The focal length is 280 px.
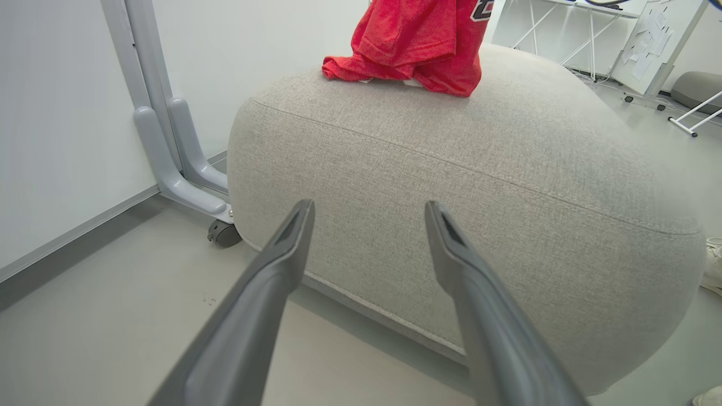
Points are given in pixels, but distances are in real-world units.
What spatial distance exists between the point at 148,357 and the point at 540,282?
500 mm

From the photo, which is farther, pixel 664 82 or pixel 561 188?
pixel 664 82

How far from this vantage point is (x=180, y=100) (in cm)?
53.8

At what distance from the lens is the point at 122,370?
35.3 centimetres

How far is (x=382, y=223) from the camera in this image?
0.284 meters

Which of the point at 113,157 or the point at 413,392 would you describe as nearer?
the point at 413,392

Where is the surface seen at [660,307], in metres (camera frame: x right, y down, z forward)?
(0.261, 0.099, 0.227)

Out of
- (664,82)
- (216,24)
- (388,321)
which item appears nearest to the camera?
(388,321)

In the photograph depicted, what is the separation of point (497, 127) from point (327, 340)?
383 millimetres

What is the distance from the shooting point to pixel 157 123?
1.659 ft

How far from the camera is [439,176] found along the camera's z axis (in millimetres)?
260

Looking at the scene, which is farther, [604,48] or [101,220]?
[604,48]

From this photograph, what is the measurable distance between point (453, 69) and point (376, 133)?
113 mm

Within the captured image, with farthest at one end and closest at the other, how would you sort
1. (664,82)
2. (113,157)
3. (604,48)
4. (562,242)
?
1. (604,48)
2. (664,82)
3. (113,157)
4. (562,242)

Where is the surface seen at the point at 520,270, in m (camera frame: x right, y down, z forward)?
(0.144, 0.068, 0.248)

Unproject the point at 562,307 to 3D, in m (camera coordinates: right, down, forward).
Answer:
(0.183, 0.103, 0.246)

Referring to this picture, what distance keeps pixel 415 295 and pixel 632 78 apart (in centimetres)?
383.3

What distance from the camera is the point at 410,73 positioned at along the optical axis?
12.06 inches

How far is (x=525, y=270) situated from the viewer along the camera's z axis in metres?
0.247

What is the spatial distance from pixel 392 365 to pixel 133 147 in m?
0.585

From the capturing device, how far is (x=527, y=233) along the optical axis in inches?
9.48

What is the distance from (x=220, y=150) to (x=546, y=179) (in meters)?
0.687

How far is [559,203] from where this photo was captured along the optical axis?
0.780 feet
